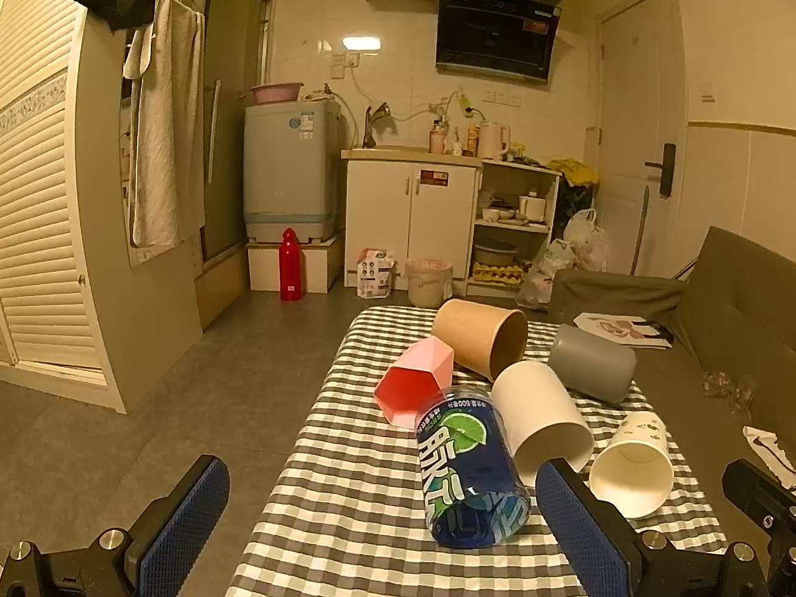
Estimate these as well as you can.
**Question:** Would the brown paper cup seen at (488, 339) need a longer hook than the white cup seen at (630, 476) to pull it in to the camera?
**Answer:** Yes

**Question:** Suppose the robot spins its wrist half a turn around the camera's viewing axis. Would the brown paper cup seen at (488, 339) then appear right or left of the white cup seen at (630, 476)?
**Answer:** Right

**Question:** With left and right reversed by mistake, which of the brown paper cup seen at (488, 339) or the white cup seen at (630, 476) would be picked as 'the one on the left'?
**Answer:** The white cup

